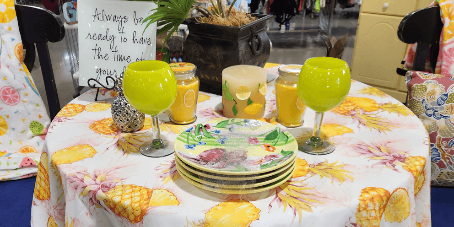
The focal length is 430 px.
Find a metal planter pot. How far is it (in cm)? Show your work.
Pixel: (225, 49)
Edge pixels: (186, 61), (267, 35)
Apparent span = √((267 - 186)² + (61 - 35)²) = 85 px
Real span ≈ 23.0 cm
Distance = focal length · real span / apparent span = 430 · 23.0 / 85 = 116.4 cm
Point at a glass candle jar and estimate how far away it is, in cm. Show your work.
Pixel: (289, 97)
Edge pixels: (287, 65), (290, 127)
Apparent span = √((290 - 287)² + (127 - 65)²) = 62 px
Real span ≈ 14.4 cm
Distance = focal length · real span / apparent span = 430 · 14.4 / 62 = 99.9 cm
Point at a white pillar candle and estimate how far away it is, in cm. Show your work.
Pixel: (244, 91)
Edge pixels: (244, 65), (244, 118)
Apparent span = 118 - 65 = 53 px
Real span ≈ 12.6 cm
Distance = focal length · real span / apparent span = 430 · 12.6 / 53 = 102.2 cm
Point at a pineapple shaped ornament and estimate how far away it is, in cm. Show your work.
Pixel: (125, 110)
Edge pixels: (116, 76), (132, 131)
Apparent span = √((132 - 116)² + (131 - 76)²) = 57 px
Real span ≈ 13.0 cm
Distance = focal length · real span / apparent span = 430 · 13.0 / 57 = 98.1 cm
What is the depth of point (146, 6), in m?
1.135
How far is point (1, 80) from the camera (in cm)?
137.2
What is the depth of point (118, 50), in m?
1.149
